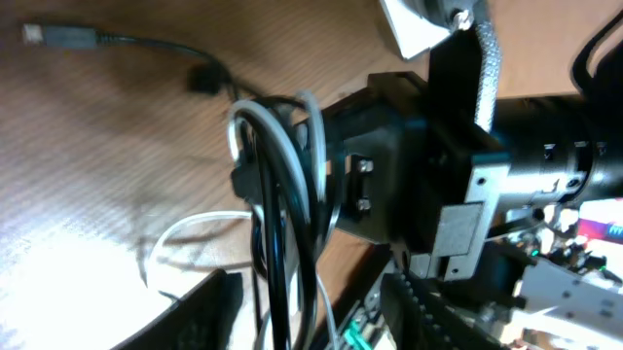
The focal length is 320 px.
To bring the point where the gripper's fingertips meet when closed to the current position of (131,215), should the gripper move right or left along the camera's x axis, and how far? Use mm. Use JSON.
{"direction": "left", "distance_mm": 111}

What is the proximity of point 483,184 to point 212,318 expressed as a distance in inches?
3.59

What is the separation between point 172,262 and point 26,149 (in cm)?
10.7

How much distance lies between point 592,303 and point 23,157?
1.473ft

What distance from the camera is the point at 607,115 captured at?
132 millimetres

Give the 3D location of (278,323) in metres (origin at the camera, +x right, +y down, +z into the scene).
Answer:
(-0.012, 0.052, 0.110)

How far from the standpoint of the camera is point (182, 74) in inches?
8.01

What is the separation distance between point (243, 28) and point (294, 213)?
17.4cm

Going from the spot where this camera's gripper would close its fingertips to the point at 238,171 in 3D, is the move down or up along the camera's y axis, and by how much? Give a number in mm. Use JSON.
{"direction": "up", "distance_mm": 35}

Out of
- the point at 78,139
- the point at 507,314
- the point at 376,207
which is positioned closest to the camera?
the point at 376,207

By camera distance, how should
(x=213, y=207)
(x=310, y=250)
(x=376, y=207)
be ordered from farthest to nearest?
(x=213, y=207) → (x=376, y=207) → (x=310, y=250)

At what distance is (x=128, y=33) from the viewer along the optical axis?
0.177m

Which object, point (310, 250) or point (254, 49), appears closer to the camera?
point (310, 250)

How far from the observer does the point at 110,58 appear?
17.2 cm

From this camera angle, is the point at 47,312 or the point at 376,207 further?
the point at 47,312

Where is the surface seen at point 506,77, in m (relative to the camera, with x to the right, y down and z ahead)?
(0.444, -0.226, 0.721)

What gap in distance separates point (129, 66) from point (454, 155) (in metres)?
0.179

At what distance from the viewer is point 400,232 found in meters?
0.135

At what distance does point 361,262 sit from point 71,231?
12.61 inches

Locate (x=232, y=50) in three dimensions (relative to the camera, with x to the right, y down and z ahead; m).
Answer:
(-0.059, -0.090, 0.227)

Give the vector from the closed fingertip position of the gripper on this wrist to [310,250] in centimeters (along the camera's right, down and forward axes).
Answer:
(0.0, -0.6, 2.0)

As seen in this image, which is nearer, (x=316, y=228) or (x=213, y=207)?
(x=316, y=228)

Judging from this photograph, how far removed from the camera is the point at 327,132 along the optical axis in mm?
125

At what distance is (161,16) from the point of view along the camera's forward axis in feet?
0.617

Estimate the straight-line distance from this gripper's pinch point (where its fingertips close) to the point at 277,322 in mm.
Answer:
26

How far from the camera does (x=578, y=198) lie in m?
0.139

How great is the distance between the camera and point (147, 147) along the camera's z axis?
7.65 inches
